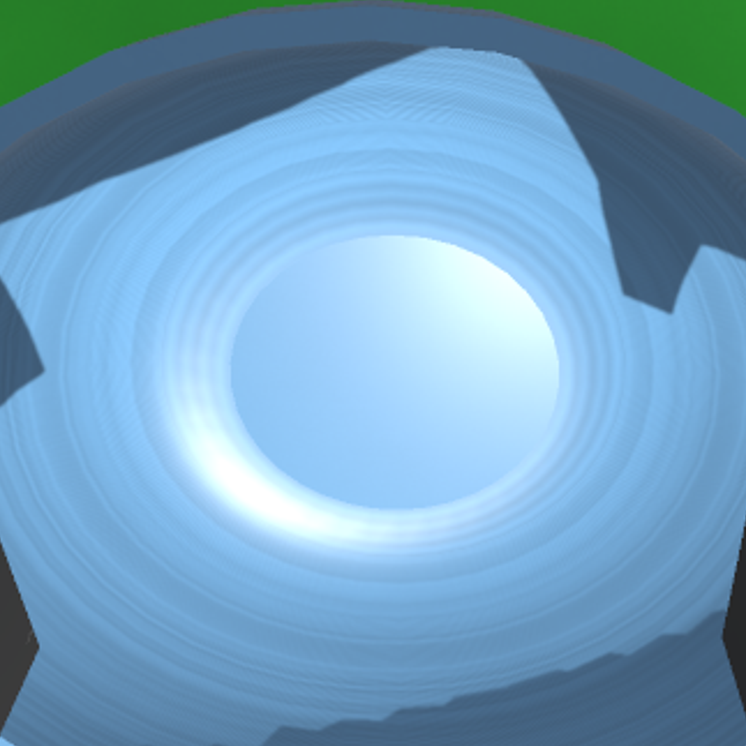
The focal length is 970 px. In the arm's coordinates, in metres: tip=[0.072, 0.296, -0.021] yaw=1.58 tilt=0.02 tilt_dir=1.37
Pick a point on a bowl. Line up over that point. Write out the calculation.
Bowl: at (373, 421)
Spot straight below the gripper: (387, 343)
Error right in the image ~ -0.003 m
Error up in the image ~ -0.016 m
Image right, in the arm's axes = (cos(yaw), sin(yaw)) = (cos(1.58), sin(1.58)) = (-0.009, 1.000)
Image up, in the arm's axes = (-sin(yaw), cos(yaw)) = (-1.000, -0.009)
Move = error right * image right + error up * image up = -0.003 * (-0.009, 1.000) + (-0.016) * (-1.000, -0.009) = (0.016, -0.003) m
Goal = tip + move = (0.072, 0.296) + (0.016, -0.003) = (0.088, 0.293) m
Distance to move = sqrt(0.016**2 + (-0.003)**2) = 0.016 m
Lined up before the move (within 0.02 m)? 0.016 < 0.02, so yes
